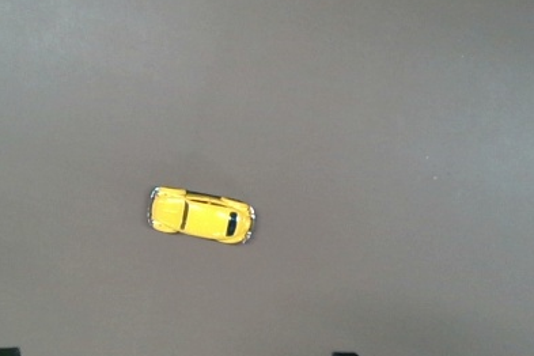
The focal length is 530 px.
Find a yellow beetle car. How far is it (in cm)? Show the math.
Location: (177, 209)
Opposite edges: (150, 206), (253, 225)
Size in pixels = sqrt((253 - 150)**2 + (225 - 206)**2) = 105 px
Real size ~ 10.9 cm
Distance from the camera = focal length * real size / size in pixels = 530 * 10.9 / 105 = 55.0 cm
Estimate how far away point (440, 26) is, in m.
0.547
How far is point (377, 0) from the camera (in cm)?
54.9
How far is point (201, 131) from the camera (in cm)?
56.9
